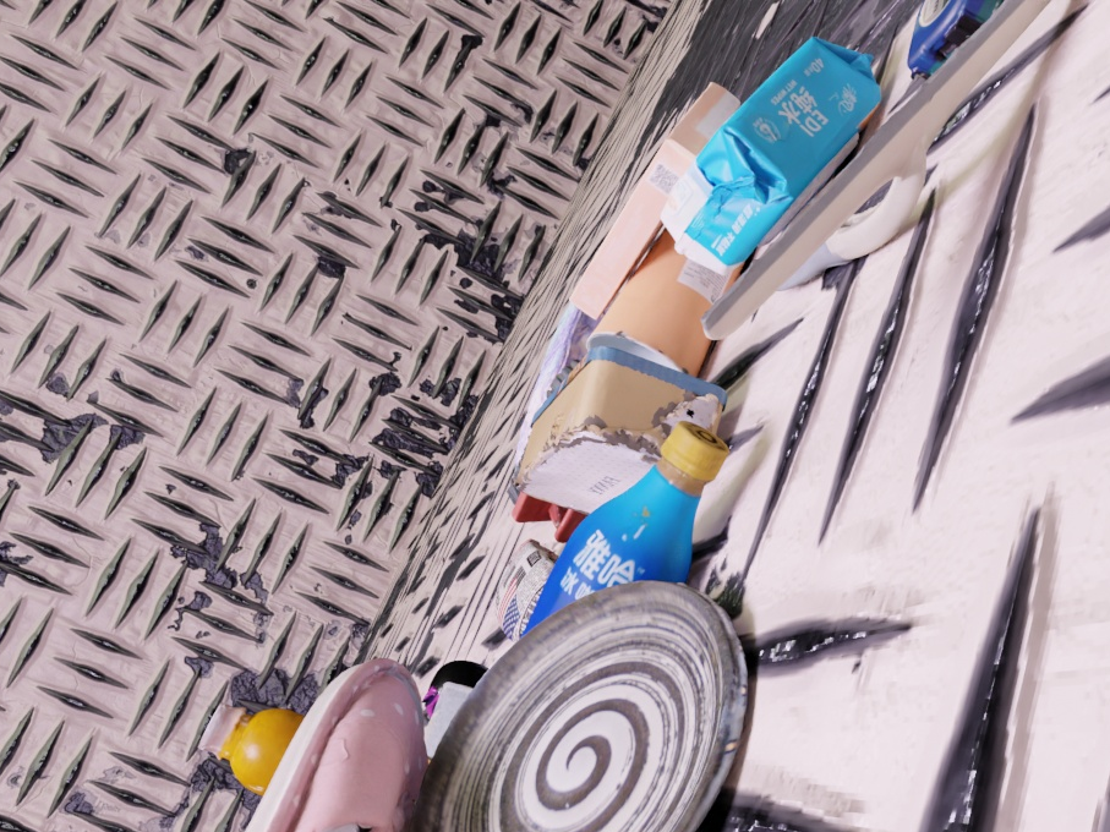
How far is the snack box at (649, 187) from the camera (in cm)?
75.2
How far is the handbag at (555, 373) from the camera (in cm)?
98.5
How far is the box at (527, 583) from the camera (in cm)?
83.5
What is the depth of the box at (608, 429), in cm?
69.1
